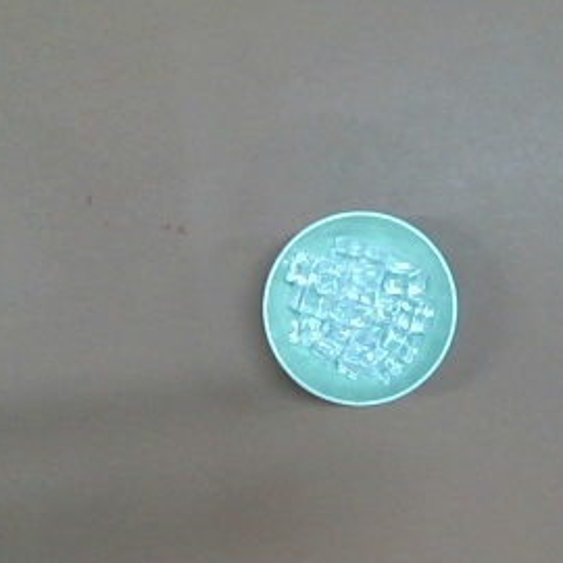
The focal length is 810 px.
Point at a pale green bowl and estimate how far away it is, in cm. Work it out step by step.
Position in the image: (376, 228)
Edge pixels: (359, 211), (359, 405)
Size in pixels = 405 - 211 = 194 px
Physical size ≈ 13.7 cm
Distance from the camera = focal length · physical size / size in pixels = 810 · 13.7 / 194 = 57.2 cm
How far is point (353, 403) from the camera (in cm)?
57.6
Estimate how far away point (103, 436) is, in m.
0.625
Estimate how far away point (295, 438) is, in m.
0.625
